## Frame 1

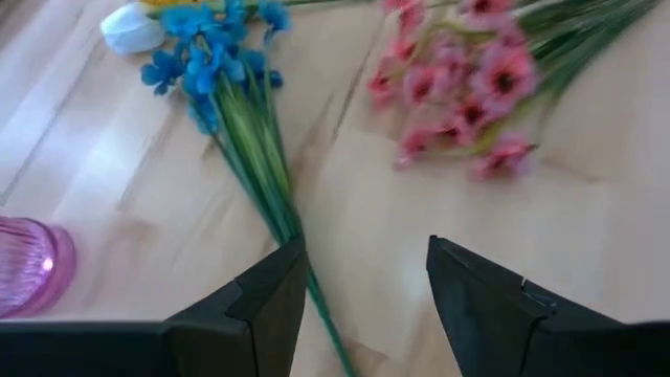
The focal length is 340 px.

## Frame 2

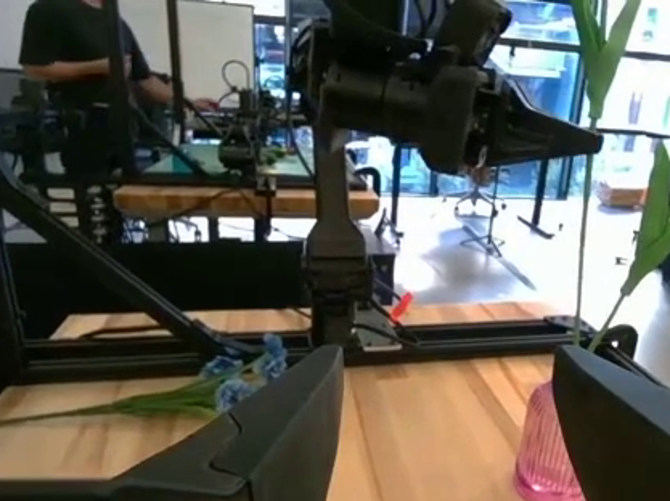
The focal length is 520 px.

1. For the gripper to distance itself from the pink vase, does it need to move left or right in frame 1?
Right
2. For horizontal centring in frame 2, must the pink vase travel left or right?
Left
